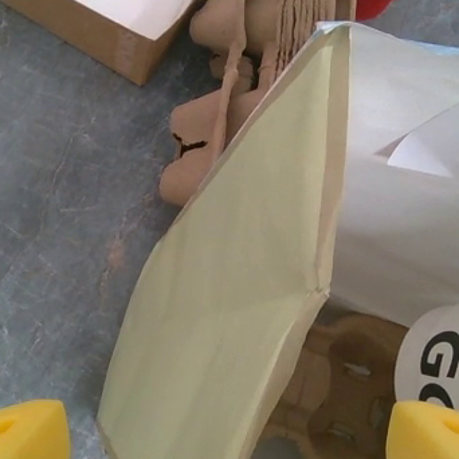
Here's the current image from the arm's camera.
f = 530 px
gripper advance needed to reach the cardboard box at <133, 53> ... 28.7 centimeters
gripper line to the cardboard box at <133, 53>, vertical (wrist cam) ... up 2.5 centimeters
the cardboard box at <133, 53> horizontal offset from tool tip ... left 6.2 centimeters
